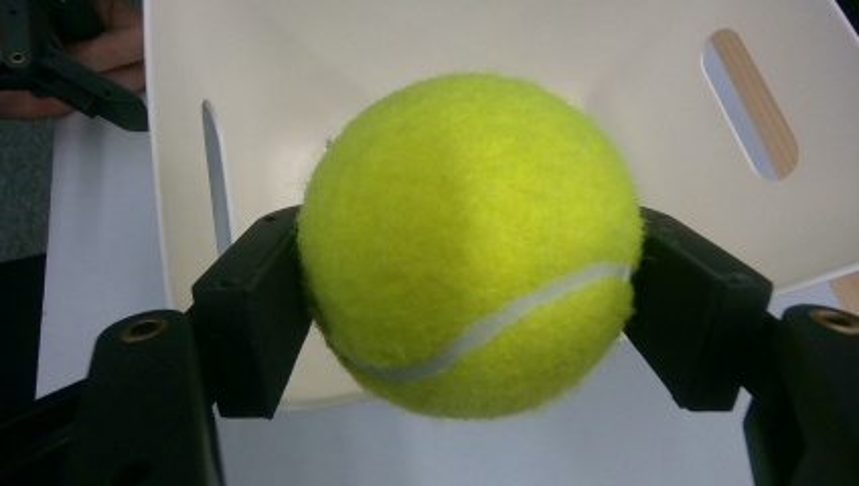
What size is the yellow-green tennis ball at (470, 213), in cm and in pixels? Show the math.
Physical size ≈ 6.0 cm
Opposite edges: (470, 75), (470, 416)
Size in the image = 416 − 75 = 341 px
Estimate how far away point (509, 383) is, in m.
0.073
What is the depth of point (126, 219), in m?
0.279
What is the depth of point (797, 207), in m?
0.197
